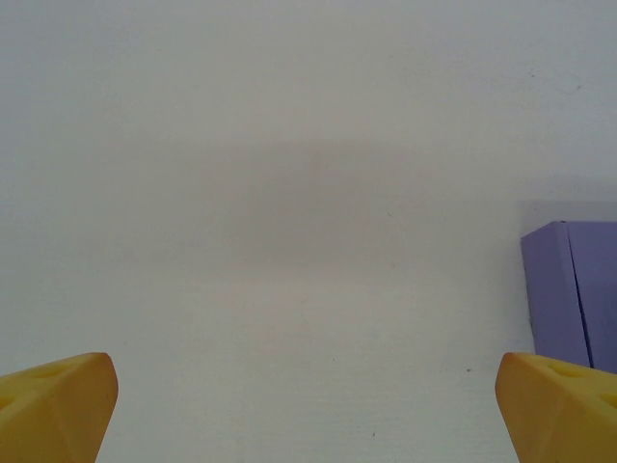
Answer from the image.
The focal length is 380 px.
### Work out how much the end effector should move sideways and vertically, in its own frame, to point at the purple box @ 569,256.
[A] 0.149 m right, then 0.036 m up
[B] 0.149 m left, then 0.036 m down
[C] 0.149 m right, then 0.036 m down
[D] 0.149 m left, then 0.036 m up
C

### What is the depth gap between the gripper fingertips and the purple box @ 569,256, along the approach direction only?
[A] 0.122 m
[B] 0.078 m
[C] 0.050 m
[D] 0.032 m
A

